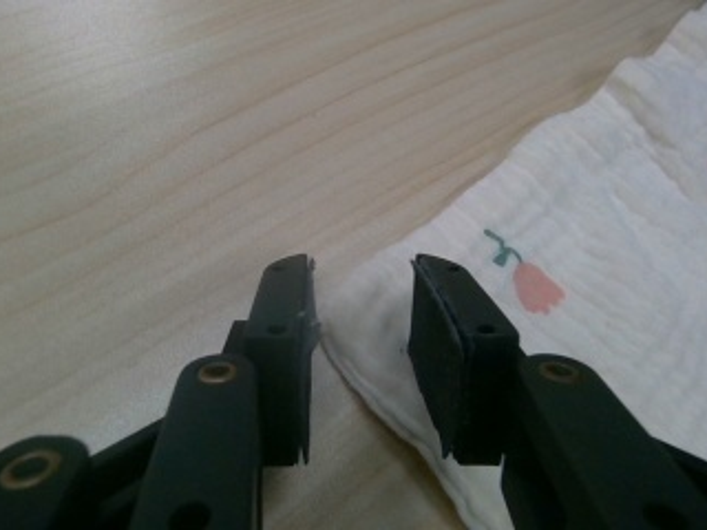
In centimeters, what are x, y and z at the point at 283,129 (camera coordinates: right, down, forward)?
(-2.1, -4.0, 13.9)

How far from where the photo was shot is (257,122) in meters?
0.138

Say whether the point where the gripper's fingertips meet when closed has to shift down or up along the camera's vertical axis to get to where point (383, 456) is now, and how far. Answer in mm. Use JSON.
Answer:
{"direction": "down", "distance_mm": 34}

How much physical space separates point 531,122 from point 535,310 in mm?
72

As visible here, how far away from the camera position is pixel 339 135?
0.472 ft

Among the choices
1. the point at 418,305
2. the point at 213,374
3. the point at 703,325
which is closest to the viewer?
the point at 213,374

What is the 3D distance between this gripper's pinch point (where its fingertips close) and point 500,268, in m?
0.046

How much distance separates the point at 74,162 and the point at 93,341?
4.9 cm

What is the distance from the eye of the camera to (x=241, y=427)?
57 mm

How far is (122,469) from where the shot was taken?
0.198 feet

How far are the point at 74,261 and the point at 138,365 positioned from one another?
0.029 m

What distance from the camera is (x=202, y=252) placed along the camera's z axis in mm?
115

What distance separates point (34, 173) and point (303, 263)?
0.245 ft

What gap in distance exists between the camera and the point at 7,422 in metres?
0.088

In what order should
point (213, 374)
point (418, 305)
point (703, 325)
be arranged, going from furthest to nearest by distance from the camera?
point (703, 325) > point (418, 305) > point (213, 374)

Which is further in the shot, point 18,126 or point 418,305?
point 18,126

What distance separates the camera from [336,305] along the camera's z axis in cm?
10.0

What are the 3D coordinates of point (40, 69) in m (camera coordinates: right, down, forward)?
(-0.087, -0.055, 0.127)

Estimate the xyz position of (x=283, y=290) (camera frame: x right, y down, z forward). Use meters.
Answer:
(-0.013, 0.005, 0.085)

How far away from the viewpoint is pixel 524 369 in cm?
7.2

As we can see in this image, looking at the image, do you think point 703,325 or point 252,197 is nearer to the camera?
point 252,197

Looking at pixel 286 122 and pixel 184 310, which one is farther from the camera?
pixel 286 122

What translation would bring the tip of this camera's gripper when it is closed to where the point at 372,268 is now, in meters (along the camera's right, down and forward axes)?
(0.004, -0.007, 0.000)

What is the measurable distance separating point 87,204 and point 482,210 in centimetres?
10.8

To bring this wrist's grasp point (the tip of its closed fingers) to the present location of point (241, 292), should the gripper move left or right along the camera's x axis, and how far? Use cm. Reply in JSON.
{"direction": "left", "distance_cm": 2.7}

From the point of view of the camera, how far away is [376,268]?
0.114 metres

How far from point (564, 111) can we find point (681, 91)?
5.9 cm
